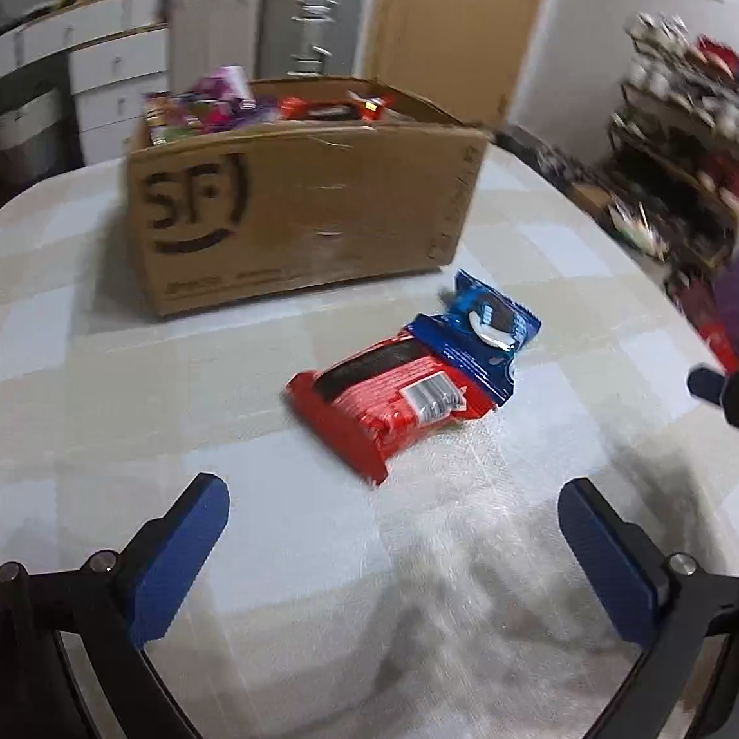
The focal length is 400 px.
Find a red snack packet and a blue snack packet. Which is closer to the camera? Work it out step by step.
Red snack packet: at (370, 405), depth ≈ 18.5 cm
Blue snack packet: at (481, 333), depth ≈ 22.0 cm
Depths: 18.5 < 22.0
Closer to the camera: red snack packet
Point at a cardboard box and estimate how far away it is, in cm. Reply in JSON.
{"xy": [270, 208], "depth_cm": 19.4}
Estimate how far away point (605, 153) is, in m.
1.567
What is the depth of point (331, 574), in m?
0.154
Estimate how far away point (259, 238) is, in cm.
20.5
